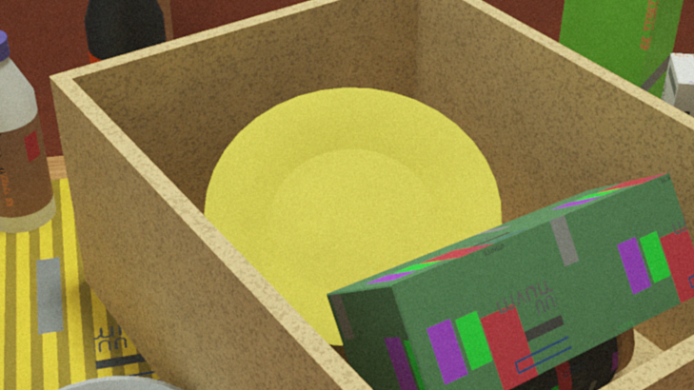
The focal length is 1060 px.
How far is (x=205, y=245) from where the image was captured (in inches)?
21.18

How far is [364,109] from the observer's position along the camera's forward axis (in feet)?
2.397

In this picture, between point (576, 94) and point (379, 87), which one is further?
point (379, 87)

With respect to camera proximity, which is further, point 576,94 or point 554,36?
point 554,36

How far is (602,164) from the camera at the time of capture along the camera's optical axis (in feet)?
2.306

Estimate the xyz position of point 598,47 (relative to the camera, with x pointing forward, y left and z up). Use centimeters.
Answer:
(85.0, -20.1, 11.8)

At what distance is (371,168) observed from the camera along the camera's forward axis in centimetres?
71.8

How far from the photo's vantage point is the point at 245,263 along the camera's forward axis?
0.524m

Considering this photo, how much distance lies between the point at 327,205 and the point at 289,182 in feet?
0.104

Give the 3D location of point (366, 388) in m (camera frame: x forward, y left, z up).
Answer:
(0.456, -0.009, -0.083)

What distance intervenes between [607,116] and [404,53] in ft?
0.661

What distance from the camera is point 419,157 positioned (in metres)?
0.718

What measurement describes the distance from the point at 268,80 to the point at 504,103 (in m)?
0.170

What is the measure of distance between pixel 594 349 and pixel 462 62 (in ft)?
0.851

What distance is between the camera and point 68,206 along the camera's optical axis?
84.5 cm

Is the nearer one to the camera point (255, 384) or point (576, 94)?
point (255, 384)

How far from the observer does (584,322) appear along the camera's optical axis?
1.785ft
